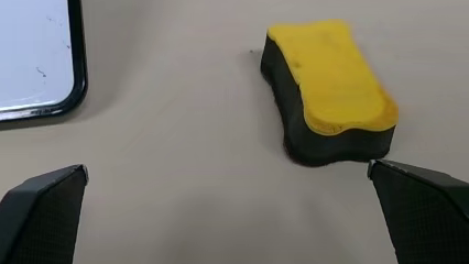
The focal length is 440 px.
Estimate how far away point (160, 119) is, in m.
0.181
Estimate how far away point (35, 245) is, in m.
0.071
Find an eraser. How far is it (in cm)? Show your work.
Pixel: (327, 90)
Endpoints: (278, 107), (375, 76)
Size in pixels = sqrt((375 - 278)^2 + (107 - 76)^2) = 102 px
True size ≈ 3.8 cm
Depth = focal length * true size / size in pixels = 440 * 3.8 / 102 = 16.4 cm
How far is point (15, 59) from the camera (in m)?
0.173
